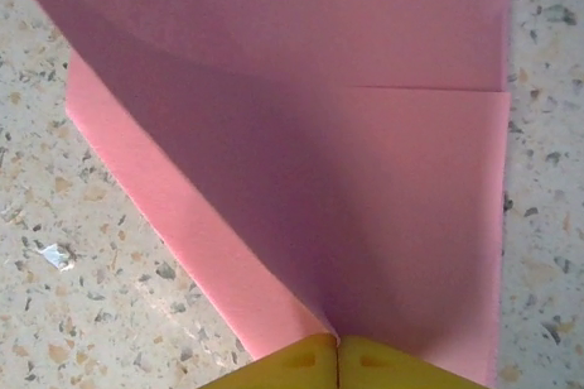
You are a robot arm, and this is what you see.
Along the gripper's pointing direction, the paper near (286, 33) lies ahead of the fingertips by 3.7 cm.
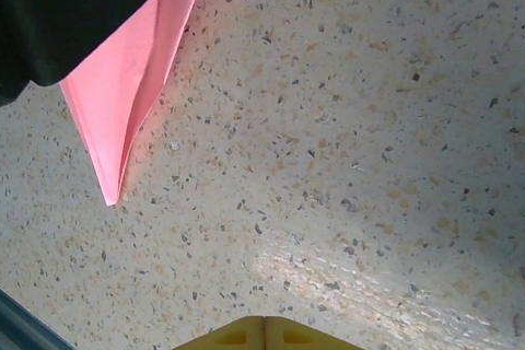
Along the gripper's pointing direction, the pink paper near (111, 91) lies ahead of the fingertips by 11.6 cm.
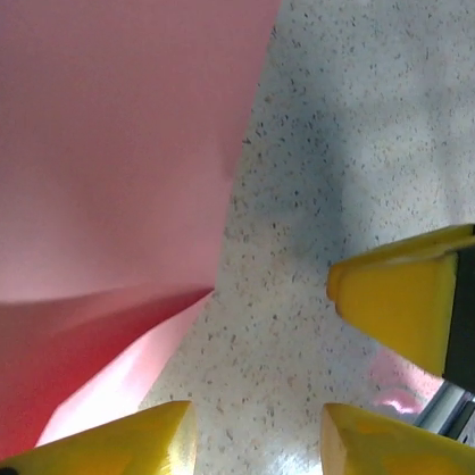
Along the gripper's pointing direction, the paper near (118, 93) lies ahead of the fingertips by 7.3 cm.
